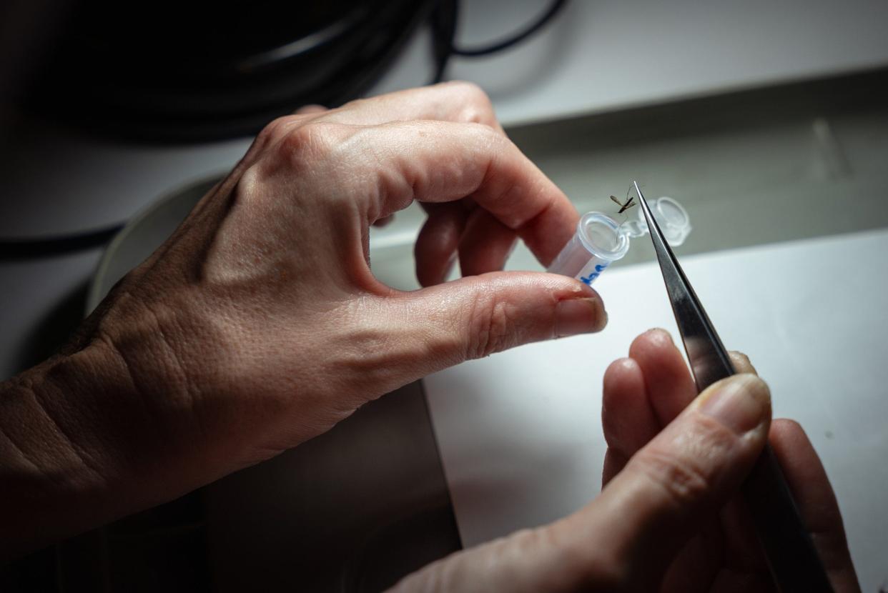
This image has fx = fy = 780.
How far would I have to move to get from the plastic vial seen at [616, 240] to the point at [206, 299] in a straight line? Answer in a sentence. Between the plastic vial seen at [616, 240] and the point at [206, 299], the distance is 9.6 cm.
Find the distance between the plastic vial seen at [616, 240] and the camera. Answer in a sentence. The plastic vial seen at [616, 240] appears at a camera distance of 18.9 cm.
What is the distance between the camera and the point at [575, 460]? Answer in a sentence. The depth of the point at [575, 460] is 20.5 cm.
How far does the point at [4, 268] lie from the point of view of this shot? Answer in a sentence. From the viewpoint of this photo, the point at [4, 268] is 24.3 cm away.
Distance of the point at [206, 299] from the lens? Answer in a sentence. From the lens, the point at [206, 299] is about 16.7 cm away.
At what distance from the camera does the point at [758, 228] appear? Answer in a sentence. The point at [758, 228] sits 24.1 cm from the camera.
